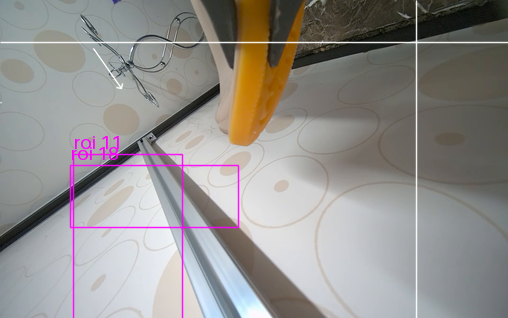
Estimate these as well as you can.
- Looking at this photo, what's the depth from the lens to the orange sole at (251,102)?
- 8.6 cm
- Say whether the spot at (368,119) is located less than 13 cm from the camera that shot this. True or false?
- false
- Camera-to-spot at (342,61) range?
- 39.5 cm
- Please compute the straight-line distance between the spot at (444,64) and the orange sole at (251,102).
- 30.7 cm
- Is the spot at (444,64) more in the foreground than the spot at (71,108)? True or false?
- true
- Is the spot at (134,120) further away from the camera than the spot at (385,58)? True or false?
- true
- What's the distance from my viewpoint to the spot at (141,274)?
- 19.7 cm
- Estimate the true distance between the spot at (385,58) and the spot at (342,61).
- 9.3 cm
